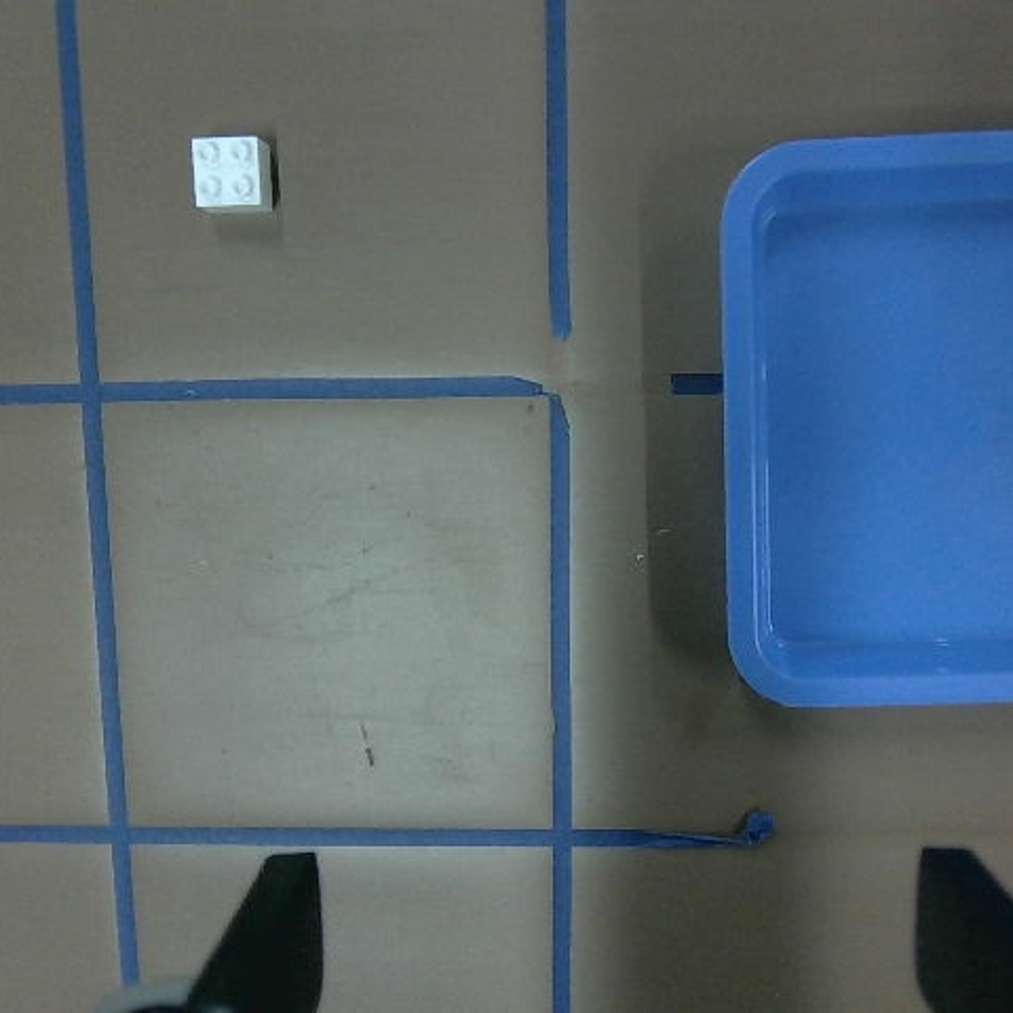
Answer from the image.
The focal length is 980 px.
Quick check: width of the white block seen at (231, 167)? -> about 35 millimetres
